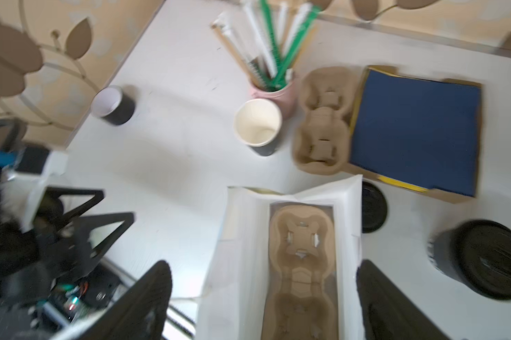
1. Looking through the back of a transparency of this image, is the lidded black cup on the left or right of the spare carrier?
Left
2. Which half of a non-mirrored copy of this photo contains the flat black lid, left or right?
Right
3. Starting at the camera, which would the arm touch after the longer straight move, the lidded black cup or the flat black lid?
The flat black lid
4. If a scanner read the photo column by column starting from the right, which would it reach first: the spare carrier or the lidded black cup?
The lidded black cup
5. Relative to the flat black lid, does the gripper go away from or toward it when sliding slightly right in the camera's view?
Toward
